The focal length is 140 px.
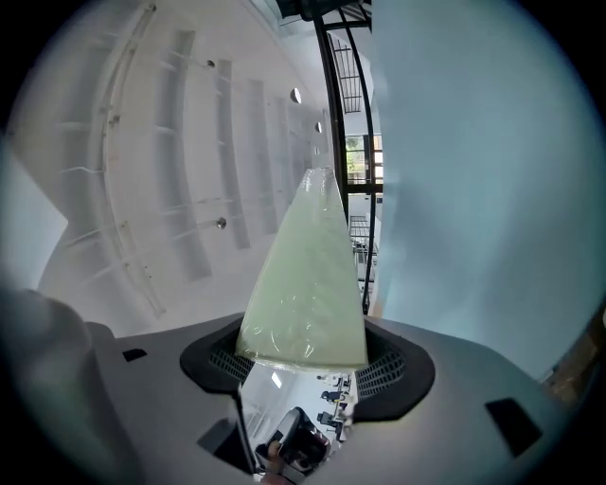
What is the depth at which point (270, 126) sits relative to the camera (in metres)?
3.516

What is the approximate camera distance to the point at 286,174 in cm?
460.9

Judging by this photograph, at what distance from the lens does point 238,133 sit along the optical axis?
2.731m

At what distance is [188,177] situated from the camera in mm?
1892

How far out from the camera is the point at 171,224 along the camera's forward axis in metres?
1.670

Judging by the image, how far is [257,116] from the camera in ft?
9.952

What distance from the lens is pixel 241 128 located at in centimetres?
277.4

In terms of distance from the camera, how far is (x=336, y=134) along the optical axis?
0.694 meters
